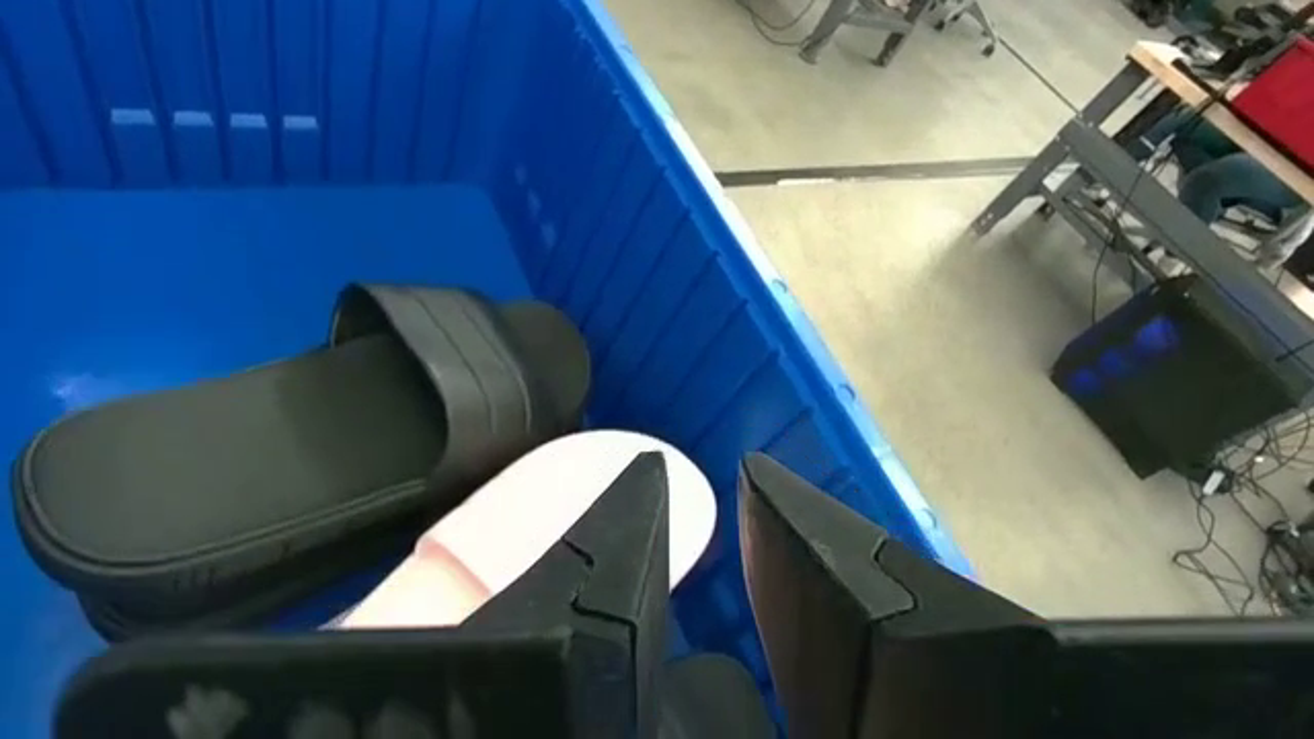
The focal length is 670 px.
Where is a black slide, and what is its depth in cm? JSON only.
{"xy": [216, 491], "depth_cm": 25.7}
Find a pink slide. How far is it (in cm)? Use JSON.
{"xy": [495, 534], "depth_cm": 28.2}
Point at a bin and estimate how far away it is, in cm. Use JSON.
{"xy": [267, 150], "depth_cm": 45.9}
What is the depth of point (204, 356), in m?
0.390
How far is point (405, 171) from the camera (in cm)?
52.3
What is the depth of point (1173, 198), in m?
2.290
